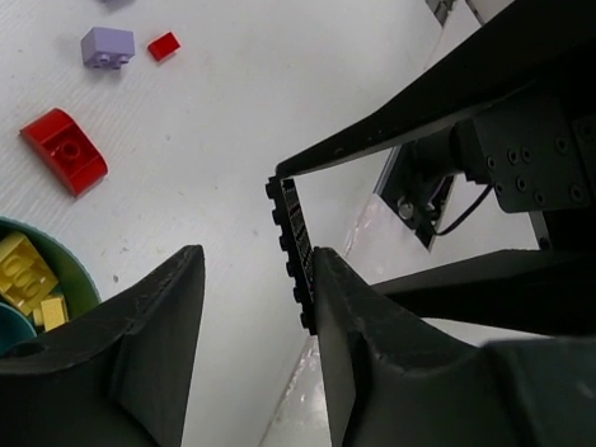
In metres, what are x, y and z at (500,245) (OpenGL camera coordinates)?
(0.314, -0.034, -0.790)

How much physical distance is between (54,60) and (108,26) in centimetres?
5.8

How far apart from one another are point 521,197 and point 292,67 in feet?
1.309

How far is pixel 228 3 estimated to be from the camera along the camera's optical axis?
1.577 ft

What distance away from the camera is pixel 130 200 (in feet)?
1.326

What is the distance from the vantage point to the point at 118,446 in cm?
7.1

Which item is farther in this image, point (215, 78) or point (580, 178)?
point (215, 78)

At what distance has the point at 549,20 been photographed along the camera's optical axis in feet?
0.375

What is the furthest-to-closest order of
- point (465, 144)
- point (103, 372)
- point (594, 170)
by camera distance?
point (465, 144)
point (594, 170)
point (103, 372)

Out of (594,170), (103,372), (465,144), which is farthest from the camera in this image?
(465,144)

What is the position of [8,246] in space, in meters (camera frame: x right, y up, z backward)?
(-0.166, -0.014, -0.276)

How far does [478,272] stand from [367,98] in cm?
49.0

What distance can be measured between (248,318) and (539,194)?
0.348m

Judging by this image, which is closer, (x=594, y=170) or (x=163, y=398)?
(x=163, y=398)

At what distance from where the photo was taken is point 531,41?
4.67 inches

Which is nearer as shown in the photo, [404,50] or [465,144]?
[465,144]

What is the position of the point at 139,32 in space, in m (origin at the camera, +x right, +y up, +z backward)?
(-0.138, 0.166, -0.417)

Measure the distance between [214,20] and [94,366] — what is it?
46.3 cm

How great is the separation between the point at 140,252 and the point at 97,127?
107 millimetres

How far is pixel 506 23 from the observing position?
122 millimetres

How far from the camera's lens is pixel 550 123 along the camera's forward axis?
15.2cm

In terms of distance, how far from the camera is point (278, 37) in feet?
1.714

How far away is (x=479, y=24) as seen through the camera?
0.790 meters
